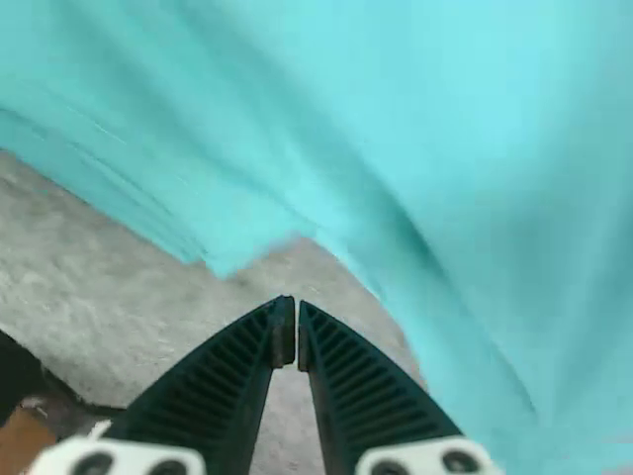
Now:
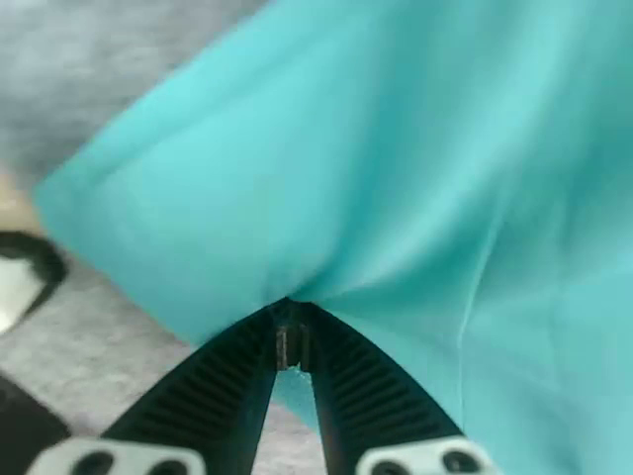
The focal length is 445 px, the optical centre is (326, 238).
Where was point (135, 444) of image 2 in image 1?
on the gripper
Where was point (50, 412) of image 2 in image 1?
[16, 342]
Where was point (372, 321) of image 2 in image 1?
[136, 124]
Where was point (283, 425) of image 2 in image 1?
[170, 287]
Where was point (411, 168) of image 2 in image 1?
out of view
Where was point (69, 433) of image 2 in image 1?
[43, 367]
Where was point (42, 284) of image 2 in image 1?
out of view
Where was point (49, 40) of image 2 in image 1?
out of view
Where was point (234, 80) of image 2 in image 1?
out of view
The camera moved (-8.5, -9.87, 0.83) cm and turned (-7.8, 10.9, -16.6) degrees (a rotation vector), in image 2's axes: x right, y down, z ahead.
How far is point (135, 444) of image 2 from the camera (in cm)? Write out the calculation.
In image 1: it moves with the camera, so can't triangulate
Depth: about 7.5 cm
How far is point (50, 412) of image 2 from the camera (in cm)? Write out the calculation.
In image 1: (16, 342)
Lens distortion: small
Without the rotation = (16, 342) rotated by (7.8, -10.9, 16.6) degrees = (-138, 172)
Parallax in y = 172 - 412 = -240 px
Pixels from centre = 172 - 238 = -66 px
Depth = (focal length * move down - pixels from centre * move ahead) / parallax = (445 * (-9.87) - (-66) * 0.83) / (-240) = (-4392.15 - (-54.78)) / (-240) = -4337.37 / (-240) = 18.1 cm
